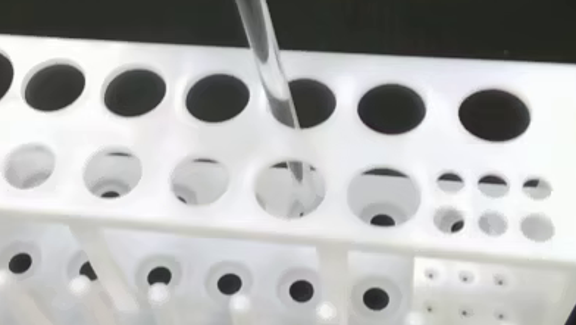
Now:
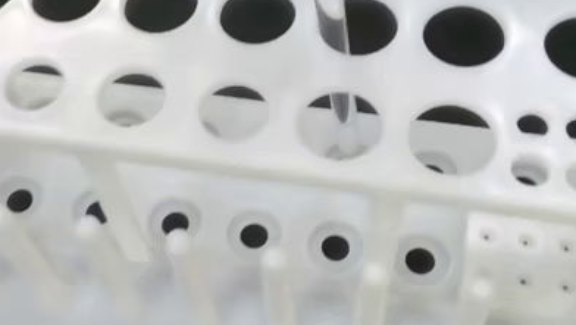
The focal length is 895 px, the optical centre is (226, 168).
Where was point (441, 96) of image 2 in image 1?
[374, 160]
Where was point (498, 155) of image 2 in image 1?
[422, 208]
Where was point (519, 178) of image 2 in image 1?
[442, 227]
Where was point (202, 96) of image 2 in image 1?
[173, 170]
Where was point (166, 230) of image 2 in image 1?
[150, 283]
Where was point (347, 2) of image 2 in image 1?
[292, 84]
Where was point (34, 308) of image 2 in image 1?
out of view
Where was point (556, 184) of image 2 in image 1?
[470, 231]
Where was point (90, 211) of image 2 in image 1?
[82, 270]
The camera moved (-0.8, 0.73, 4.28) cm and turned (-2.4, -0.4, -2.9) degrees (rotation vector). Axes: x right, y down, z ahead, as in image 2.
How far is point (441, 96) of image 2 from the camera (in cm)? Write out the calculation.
In image 1: (374, 160)
Lens distortion: small
Without the rotation = (374, 160) rotated by (2.4, 0.4, 2.9) degrees = (382, 130)
Disparity in x = 382 − 441 = -59 px
Pixels from centre = 382 − 226 = 156 px
Depth = (focal length × move right − pixels from centre × move ahead) / disparity = (895 × (-0.8) − 156 × 4.28) / (-59) = (-716 − 667.68) / (-59) = -1383.68 / (-59) = 23.5 cm
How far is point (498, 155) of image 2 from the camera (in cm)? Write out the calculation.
In image 1: (422, 208)
Lens distortion: small
Without the rotation = (422, 208) rotated by (2.4, 0.4, 2.9) degrees = (427, 181)
Disparity in x = 427 − 498 = -71 px
Pixels from centre = 427 − 226 = 201 px
Depth = (focal length × move right − pixels from centre × move ahead) / disparity = (895 × (-0.8) − 201 × 4.28) / (-71) = (-716 − 860.28) / (-71) = -1576.28 / (-71) = 22.2 cm
